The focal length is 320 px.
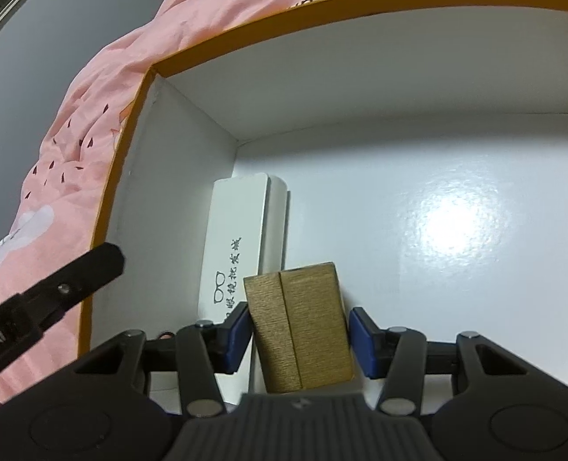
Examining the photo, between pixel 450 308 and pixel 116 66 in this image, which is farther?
pixel 116 66

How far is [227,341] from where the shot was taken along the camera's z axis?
103mm

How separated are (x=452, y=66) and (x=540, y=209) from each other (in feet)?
0.34

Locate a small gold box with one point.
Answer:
(303, 325)

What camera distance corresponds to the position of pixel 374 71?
177mm

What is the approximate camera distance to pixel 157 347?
0.09 metres

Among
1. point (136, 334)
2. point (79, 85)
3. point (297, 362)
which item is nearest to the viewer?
point (136, 334)

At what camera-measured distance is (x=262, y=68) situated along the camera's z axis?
0.19 metres

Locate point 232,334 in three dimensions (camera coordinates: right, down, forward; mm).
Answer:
(-18, 35, 107)

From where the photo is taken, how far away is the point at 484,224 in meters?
0.18

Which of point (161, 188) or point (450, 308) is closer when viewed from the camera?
point (450, 308)

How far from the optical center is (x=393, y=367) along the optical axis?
0.07 m

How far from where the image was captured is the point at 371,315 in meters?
0.20

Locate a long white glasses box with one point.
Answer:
(237, 224)

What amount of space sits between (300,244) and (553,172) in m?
0.18

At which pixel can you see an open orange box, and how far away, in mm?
[352, 4], 133 mm

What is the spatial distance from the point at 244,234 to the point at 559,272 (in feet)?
0.68

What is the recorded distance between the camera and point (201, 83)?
0.673 ft

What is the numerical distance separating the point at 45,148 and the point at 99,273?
490 millimetres

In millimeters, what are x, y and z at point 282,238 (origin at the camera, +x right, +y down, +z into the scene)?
(-1, 5, 230)
